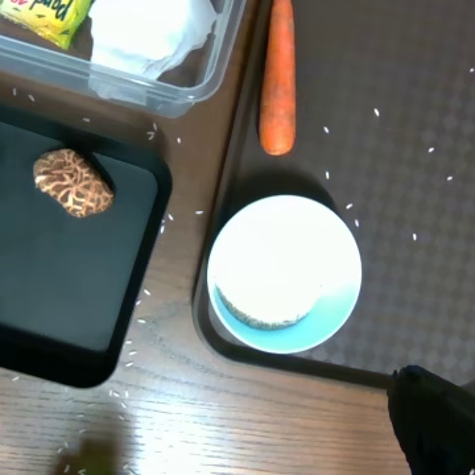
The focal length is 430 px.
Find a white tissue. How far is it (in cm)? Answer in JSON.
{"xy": [148, 32], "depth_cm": 33.0}
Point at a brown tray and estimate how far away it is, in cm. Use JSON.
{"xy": [424, 71], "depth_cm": 37.7}
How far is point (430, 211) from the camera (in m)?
0.382
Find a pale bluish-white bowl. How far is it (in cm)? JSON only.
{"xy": [294, 338], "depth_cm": 33.9}
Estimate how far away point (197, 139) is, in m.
0.362
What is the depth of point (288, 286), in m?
0.358
